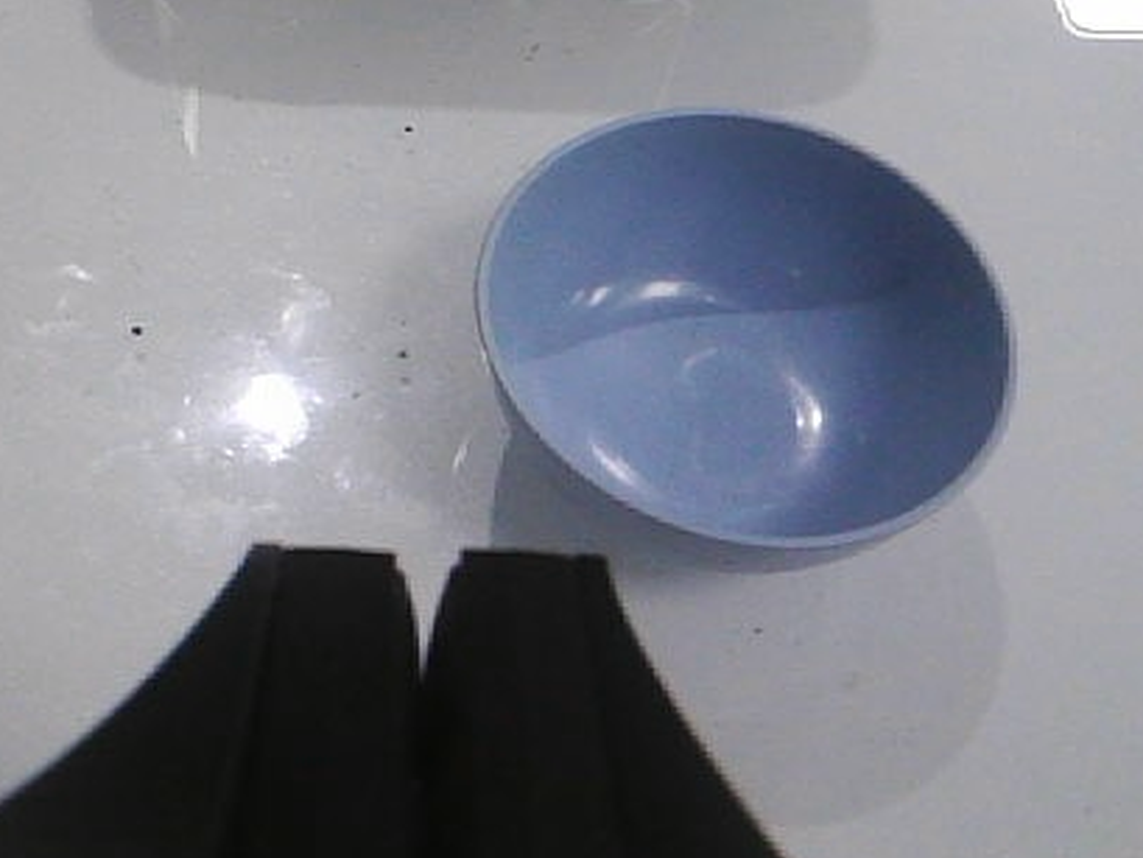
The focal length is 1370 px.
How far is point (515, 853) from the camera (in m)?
0.08
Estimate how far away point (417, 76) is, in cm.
46.3
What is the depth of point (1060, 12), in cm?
49.4
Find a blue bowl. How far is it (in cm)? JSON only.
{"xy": [736, 317], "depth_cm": 40.6}
